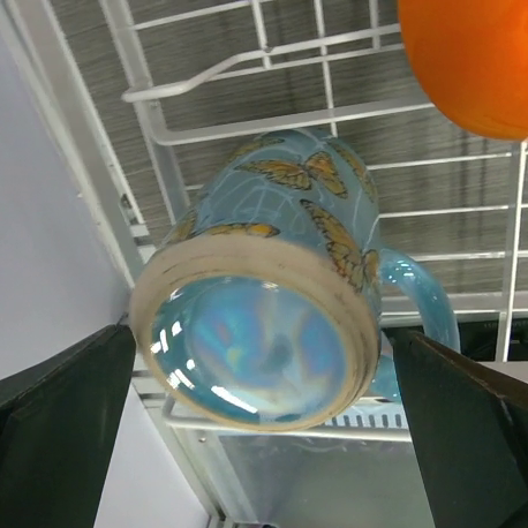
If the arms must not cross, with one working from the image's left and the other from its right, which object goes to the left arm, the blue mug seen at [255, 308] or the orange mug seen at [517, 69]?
the blue mug

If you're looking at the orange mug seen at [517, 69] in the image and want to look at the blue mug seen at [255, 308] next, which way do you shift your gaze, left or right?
left

